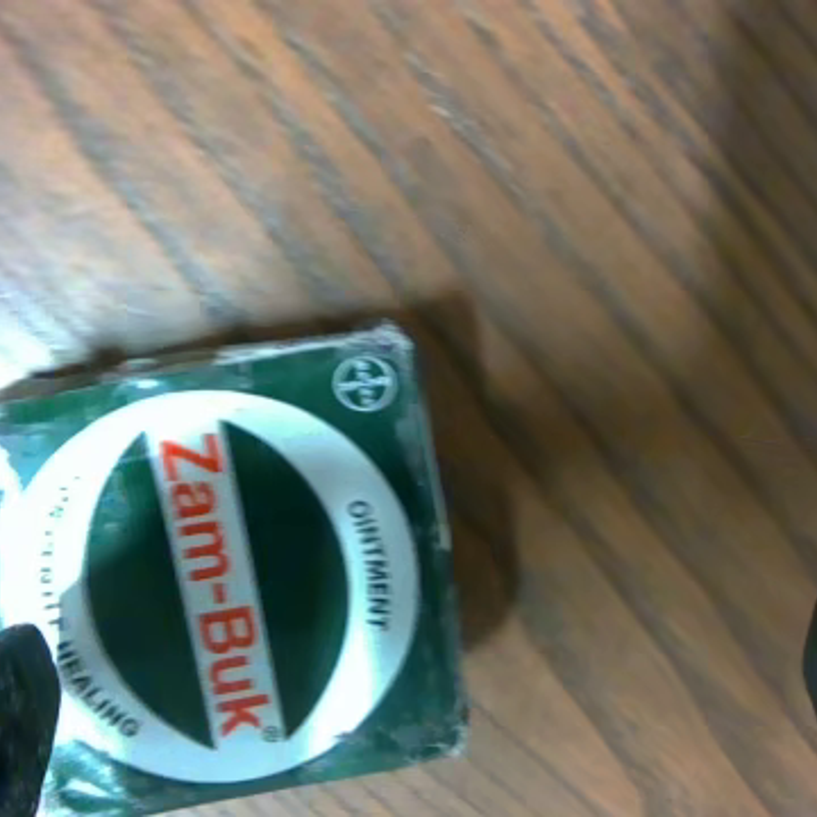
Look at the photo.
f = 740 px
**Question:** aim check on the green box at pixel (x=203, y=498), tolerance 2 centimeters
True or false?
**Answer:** false

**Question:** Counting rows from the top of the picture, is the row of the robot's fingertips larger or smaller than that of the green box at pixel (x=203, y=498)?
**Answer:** larger

